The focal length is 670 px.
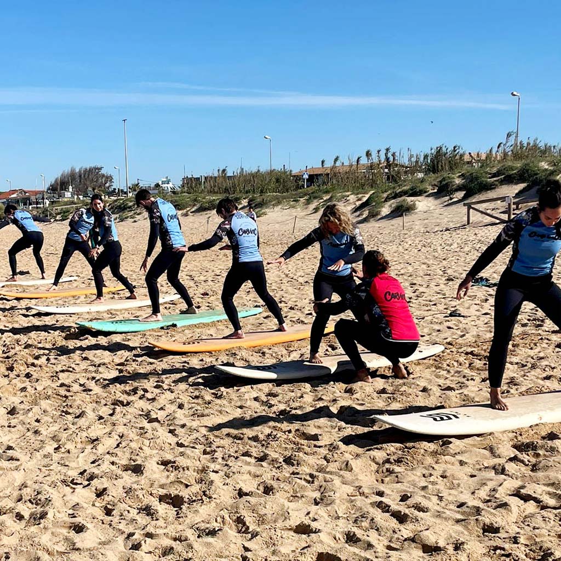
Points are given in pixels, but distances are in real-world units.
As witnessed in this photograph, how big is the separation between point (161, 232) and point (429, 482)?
18.0 ft

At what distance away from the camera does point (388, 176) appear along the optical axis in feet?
105

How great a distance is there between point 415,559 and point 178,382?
3897 millimetres

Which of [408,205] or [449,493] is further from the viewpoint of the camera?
[408,205]

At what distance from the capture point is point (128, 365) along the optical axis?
752cm

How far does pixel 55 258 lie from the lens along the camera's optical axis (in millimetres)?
20406

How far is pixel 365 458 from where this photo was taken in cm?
462

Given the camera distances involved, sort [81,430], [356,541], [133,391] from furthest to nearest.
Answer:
1. [133,391]
2. [81,430]
3. [356,541]

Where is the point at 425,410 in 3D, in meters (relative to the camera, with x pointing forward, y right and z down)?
(5.48, 1.19, 1.07)

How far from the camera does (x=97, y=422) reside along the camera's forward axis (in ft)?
18.8

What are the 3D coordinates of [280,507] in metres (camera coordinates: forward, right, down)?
(3.99, 0.00, 1.35)

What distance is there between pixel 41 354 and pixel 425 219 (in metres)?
18.0

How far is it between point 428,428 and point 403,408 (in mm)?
821

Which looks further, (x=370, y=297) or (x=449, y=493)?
(x=370, y=297)

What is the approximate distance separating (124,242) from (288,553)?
24.8 meters

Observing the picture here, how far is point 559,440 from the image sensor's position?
4613mm

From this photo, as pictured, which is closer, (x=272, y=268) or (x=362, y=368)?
(x=362, y=368)

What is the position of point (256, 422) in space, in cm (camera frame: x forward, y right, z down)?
(556, -20, 118)

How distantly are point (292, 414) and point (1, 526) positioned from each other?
2458 mm

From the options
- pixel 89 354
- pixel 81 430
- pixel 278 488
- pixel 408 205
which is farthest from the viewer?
pixel 408 205

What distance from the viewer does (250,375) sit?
20.9 ft

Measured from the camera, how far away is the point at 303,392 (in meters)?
6.16

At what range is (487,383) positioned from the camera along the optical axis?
6109 millimetres
